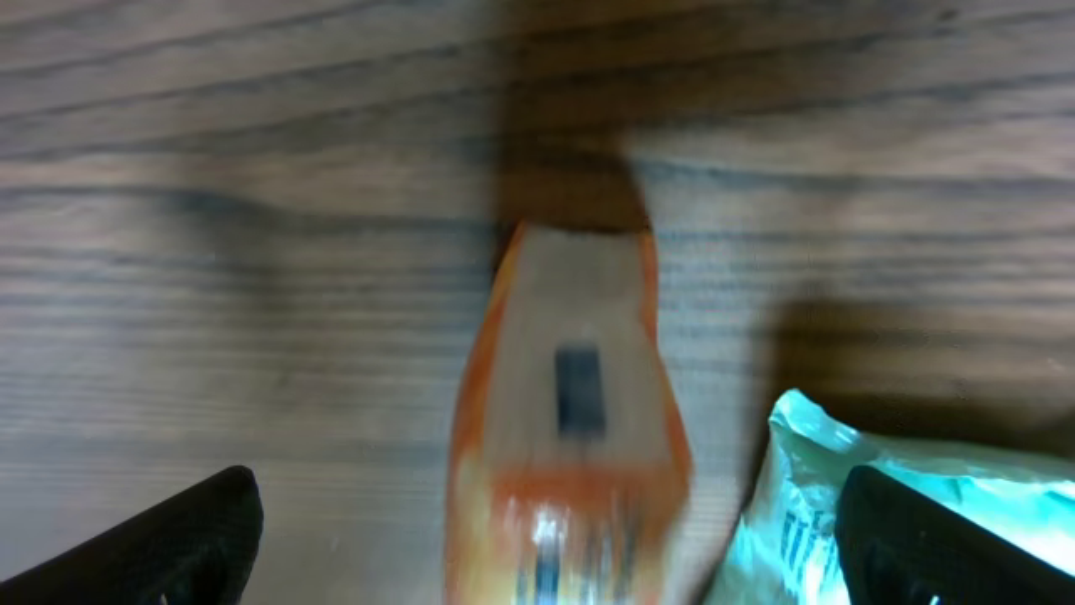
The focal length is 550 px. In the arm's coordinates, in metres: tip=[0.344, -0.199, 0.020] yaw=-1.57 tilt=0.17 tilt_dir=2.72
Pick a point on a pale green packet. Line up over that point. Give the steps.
Pale green packet: at (1005, 488)
Spot straight below the gripper: (543, 390)
Error right in the image ≈ 0.086 m
Error up in the image ≈ 0.000 m
Image right, in the arm's axes = (cos(yaw), sin(yaw)) = (cos(-1.57), sin(-1.57)) = (0.001, -1.000)
Image up, in the arm's axes = (-sin(yaw), cos(yaw)) = (1.000, 0.001)
Move = error right · image right + error up · image up = 0.086 · (0.001, -1.000) + 0.000 · (1.000, 0.001) = (0.000, -0.086) m
Target = tip + move = (0.344, -0.199) + (0.000, -0.086) = (0.344, -0.285) m
Distance to move = √(0.000² + (-0.086)²) = 0.086 m
Lined up before moving (within 0.02 m)? 0.086 ≥ 0.02, so no
